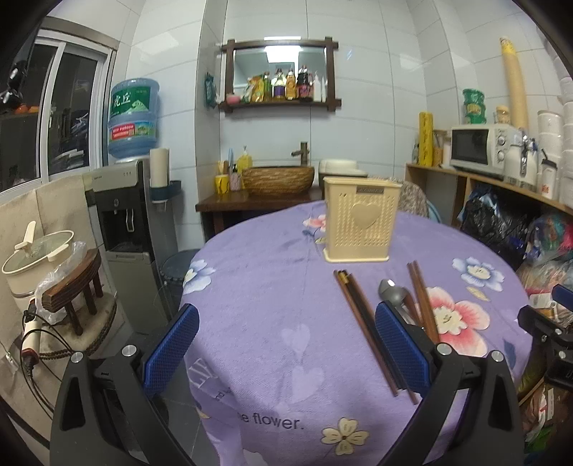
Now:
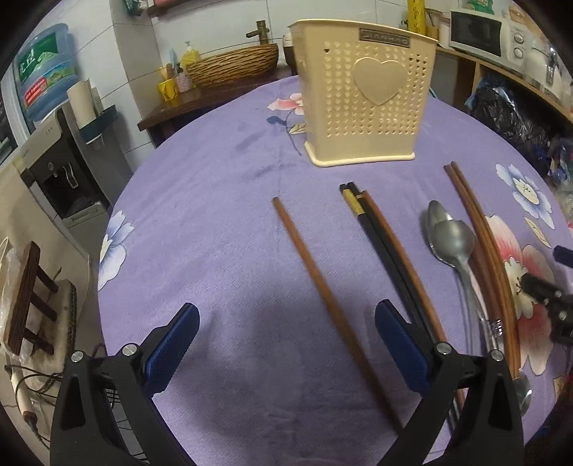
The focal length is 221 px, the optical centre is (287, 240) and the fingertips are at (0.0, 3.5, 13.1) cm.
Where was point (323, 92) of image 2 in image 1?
[335, 221]
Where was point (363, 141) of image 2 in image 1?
[355, 249]
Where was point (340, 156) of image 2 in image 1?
[341, 257]
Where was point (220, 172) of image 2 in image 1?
[272, 256]
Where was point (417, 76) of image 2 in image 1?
[387, 209]
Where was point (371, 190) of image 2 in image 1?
[355, 274]
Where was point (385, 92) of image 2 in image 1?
[368, 221]
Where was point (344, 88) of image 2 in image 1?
[346, 219]
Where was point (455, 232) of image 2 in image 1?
[395, 292]
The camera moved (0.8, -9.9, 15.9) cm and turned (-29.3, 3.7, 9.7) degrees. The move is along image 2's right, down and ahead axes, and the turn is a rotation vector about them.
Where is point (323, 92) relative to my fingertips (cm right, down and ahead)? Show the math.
Match in image 1: (335, 221)
Lens distortion: too large to triangulate
Depth by eye ≈ 15.9 cm
Right of the camera ≈ 3.1 cm
Down from the camera ≈ -12.9 cm
From the fingertips = (right, down, depth) − fingertips = (3.1, -12.9, 15.9) − (0.0, 3.5, 13.1) = (3.1, -16.4, 2.8) cm
If I closed now, would that point be between the fingertips? no
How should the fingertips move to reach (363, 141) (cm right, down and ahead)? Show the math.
Match in image 1: (355, 249)
Lens distortion: too large to triangulate
Depth by eye ≈ 20.5 cm
Right of the camera ≈ 8.0 cm
Down from the camera ≈ -10.4 cm
From the fingertips = (right, down, depth) − fingertips = (8.0, -10.4, 20.5) − (0.0, 3.5, 13.1) = (8.0, -13.9, 7.4) cm
If I closed now, would that point be between the fingertips? no
